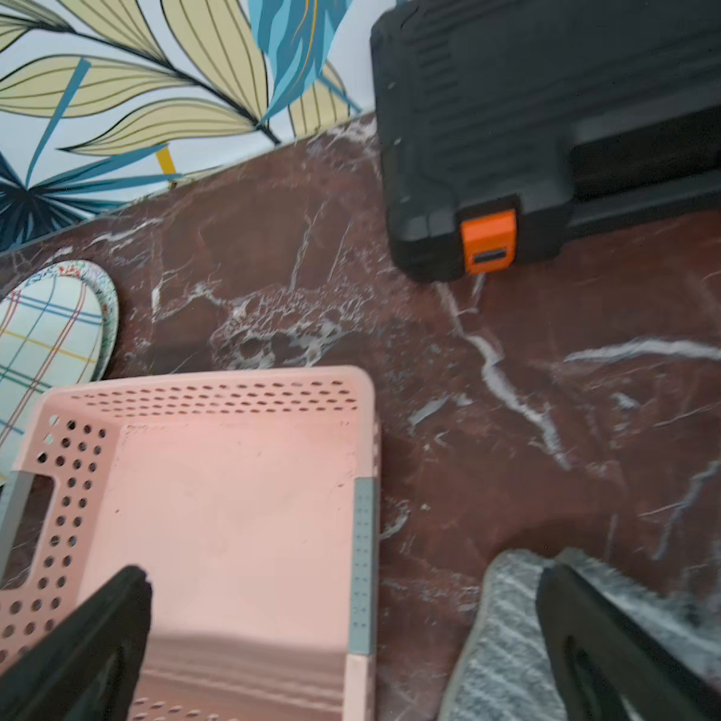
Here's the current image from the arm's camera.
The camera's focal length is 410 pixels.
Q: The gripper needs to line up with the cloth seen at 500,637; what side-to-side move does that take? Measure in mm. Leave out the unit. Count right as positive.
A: 90
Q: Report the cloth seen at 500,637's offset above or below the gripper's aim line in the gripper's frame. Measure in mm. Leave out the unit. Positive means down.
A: 153
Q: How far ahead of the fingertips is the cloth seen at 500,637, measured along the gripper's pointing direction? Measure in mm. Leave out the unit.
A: 80
